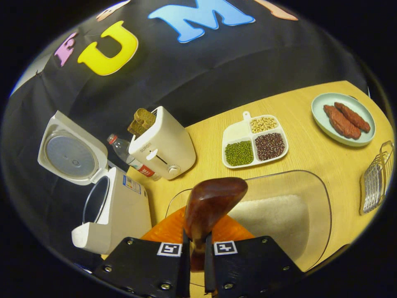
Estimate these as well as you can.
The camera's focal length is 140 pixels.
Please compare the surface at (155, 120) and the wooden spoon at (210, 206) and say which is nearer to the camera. the wooden spoon at (210, 206)
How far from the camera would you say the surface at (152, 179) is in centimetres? 42.3 cm
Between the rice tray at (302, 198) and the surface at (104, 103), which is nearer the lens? the rice tray at (302, 198)
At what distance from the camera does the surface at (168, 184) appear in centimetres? 38.5 cm
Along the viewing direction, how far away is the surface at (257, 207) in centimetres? 20.3 cm
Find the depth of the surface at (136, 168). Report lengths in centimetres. 37.2 cm
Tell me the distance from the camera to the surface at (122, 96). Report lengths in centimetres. 49.2 cm
